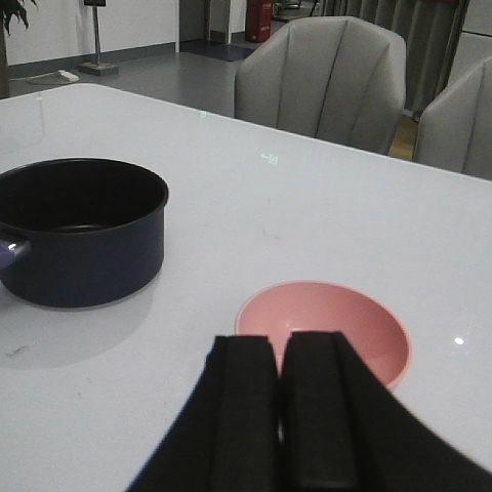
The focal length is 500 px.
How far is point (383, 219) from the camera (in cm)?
70.1
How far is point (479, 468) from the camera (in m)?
0.07
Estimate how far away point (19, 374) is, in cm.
39.9
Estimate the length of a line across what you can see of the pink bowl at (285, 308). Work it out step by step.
Actual span ≈ 13.5 cm
Edge pixels: (239, 313), (409, 344)
Span in pixels = sqrt((409 - 239)^2 + (344 - 313)^2) = 173 px
